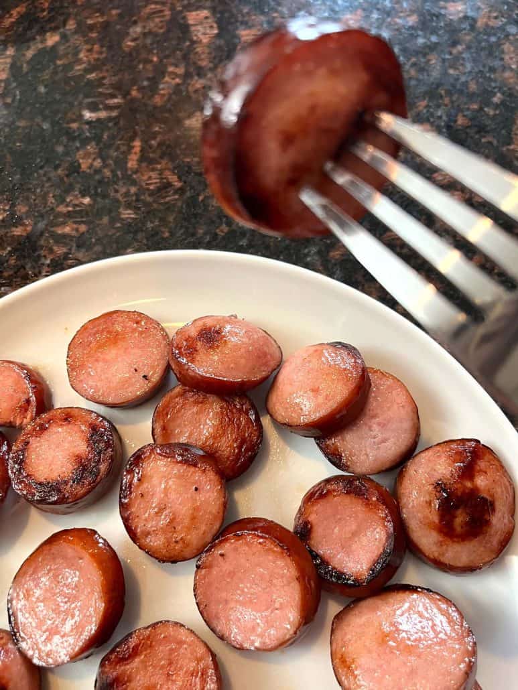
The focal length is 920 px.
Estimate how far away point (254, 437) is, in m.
0.185
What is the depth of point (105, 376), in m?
0.189
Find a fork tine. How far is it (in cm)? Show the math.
Pixel: (422, 239)
Opposite edges: (325, 163), (496, 300)
Size in the image = sqrt((496 - 325)^2 + (300 - 163)^2) = 219 px
Real size: about 3.6 cm
Distance from the camera = focal length * real size / size in the image = 920 * 3.6 / 219 = 15.1 cm
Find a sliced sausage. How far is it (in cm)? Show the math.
Pixel: (297, 122)
Opposite edges: (229, 213), (364, 33)
Size in the image = sqrt((364 - 229)^2 + (213 - 33)^2) = 225 px
Real size: about 3.5 cm
Distance from the camera = focal length * real size / size in the image = 920 * 3.5 / 225 = 14.3 cm
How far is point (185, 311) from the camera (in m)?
0.200
